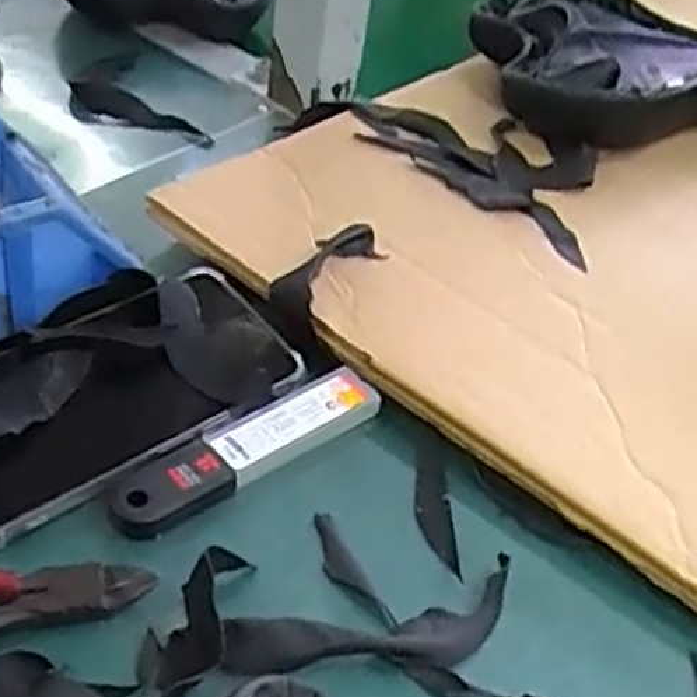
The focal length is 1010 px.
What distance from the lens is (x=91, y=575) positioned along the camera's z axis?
14.11 inches

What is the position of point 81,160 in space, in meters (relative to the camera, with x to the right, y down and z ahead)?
(-0.165, -0.115, 0.620)

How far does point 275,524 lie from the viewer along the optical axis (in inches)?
15.72

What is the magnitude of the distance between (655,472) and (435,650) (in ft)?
0.435

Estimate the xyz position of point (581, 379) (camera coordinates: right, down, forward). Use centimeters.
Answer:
(10.3, 1.5, 46.8)

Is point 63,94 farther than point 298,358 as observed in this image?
Yes

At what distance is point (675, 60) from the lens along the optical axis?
0.665 metres

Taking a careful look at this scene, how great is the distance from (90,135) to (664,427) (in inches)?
14.84

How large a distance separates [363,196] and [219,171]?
3.13 inches

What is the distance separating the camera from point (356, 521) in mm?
406

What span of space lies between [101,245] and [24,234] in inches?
1.60

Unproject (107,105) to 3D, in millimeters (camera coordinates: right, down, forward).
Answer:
(-148, -147, 616)

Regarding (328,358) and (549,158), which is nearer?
(328,358)

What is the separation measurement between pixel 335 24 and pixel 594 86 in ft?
0.506

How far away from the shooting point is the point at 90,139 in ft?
2.036

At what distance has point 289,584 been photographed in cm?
38.1

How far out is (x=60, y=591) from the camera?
1.155 ft

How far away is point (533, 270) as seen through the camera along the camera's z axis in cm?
52.6

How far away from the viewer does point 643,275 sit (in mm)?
543

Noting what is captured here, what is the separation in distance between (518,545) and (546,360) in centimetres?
9.8
